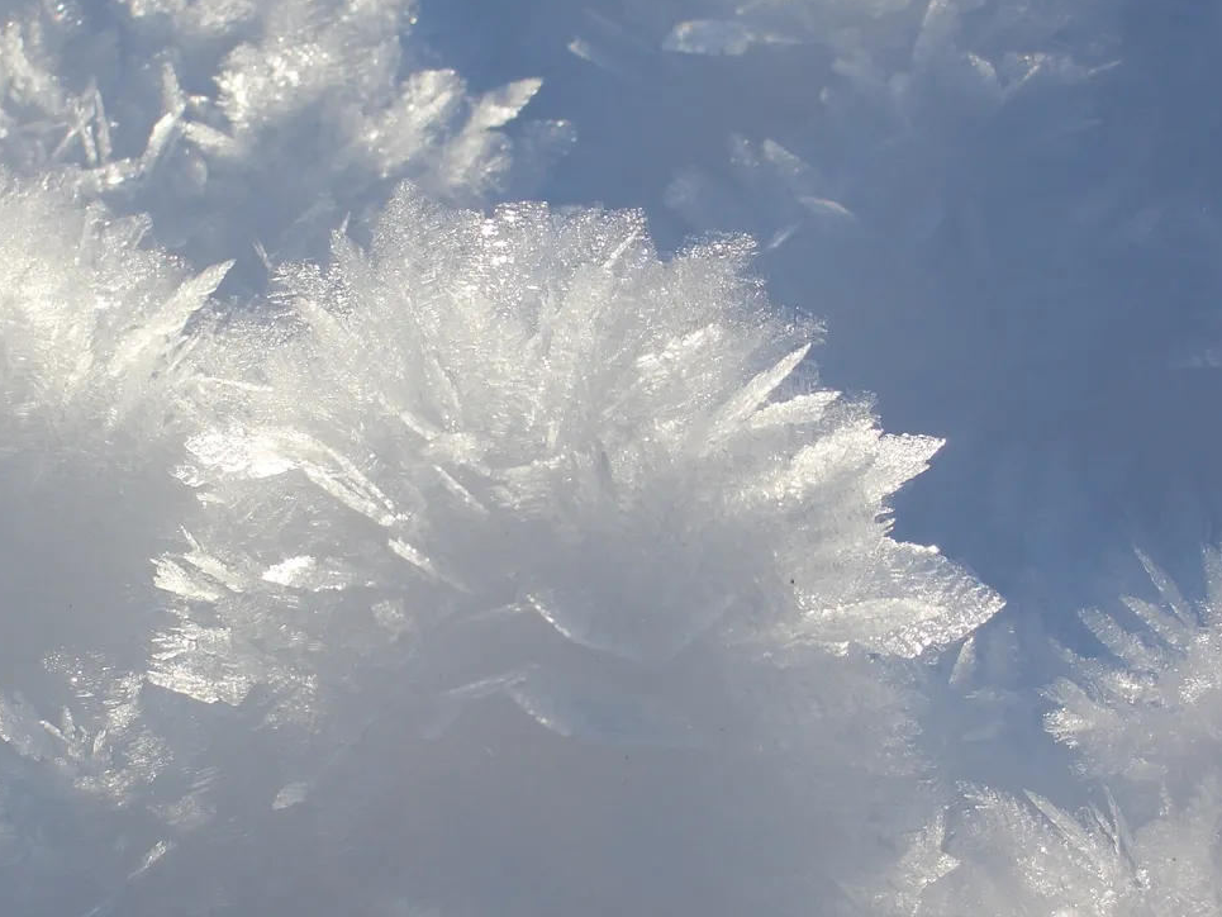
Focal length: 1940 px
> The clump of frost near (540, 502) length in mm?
48 millimetres
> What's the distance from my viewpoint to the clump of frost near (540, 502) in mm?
112 millimetres
